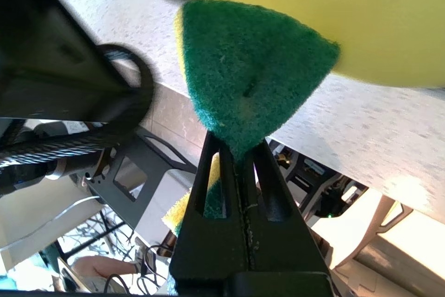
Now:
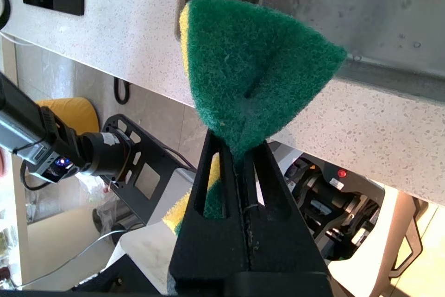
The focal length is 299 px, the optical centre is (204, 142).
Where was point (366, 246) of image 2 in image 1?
[357, 207]
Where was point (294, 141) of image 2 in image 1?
[339, 161]
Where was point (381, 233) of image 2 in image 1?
[375, 194]
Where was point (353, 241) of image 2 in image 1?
[343, 197]
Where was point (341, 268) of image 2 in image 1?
[329, 226]
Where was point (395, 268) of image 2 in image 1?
[383, 225]
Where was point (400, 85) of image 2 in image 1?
out of view
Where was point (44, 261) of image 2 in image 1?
[19, 220]
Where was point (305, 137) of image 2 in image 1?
[356, 159]
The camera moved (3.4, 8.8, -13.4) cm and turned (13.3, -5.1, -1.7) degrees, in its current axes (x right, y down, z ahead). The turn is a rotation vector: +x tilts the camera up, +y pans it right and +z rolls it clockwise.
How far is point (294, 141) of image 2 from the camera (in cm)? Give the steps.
Match in image 1: (339, 161)
Lens distortion: small
Corrected for the turn = (339, 161) rotated by (-13.3, 5.1, 1.7) degrees = (378, 241)
Disparity in y = 241 − 141 = 100 px
Pixels from centre = 241 − 142 = 99 px
Depth = (focal length × move down − pixels from centre × move ahead) ÷ disparity = (299 × 8.8 − 99 × (-13.4)) ÷ 100 = (2631.2 − (-1326.6)) ÷ 100 = 3957.8 ÷ 100 = 39.6 cm
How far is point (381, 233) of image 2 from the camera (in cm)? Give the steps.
Match in image 1: (375, 194)
Lens distortion: small
Corrected for the turn = (375, 194) rotated by (-13.3, 5.1, 1.7) degrees = (425, 282)
Disparity in y = 282 − 233 = 49 px
Pixels from centre = 282 − 142 = 140 px
Depth = (focal length × move down − pixels from centre × move ahead) ÷ disparity = (299 × 8.8 − 140 × (-13.4)) ÷ 49 = (2631.2 − (-1876)) ÷ 49 = 4507.2 ÷ 49 = 92.0 cm
